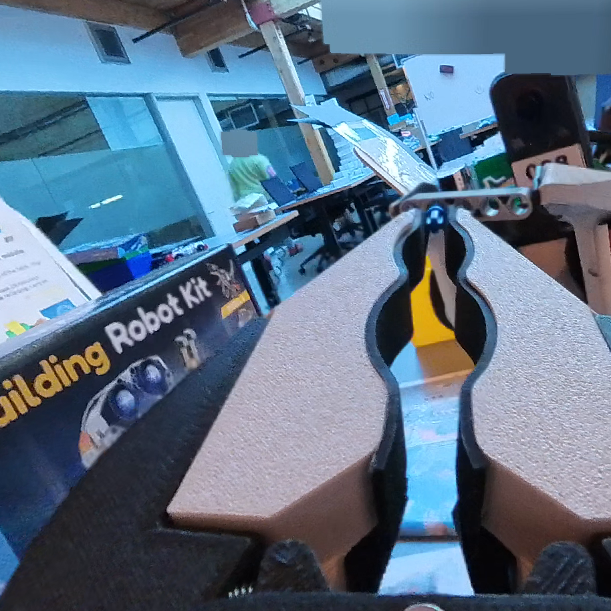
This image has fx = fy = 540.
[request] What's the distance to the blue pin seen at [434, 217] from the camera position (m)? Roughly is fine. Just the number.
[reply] 0.13
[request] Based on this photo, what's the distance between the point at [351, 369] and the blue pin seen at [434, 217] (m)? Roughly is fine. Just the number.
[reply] 0.06
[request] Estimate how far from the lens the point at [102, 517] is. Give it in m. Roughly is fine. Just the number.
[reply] 0.08
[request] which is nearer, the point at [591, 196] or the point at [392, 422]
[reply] point at [392, 422]
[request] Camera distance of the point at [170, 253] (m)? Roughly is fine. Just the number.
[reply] 2.99
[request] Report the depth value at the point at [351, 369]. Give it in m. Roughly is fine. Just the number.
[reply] 0.09
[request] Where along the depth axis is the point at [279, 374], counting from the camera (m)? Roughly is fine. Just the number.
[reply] 0.09
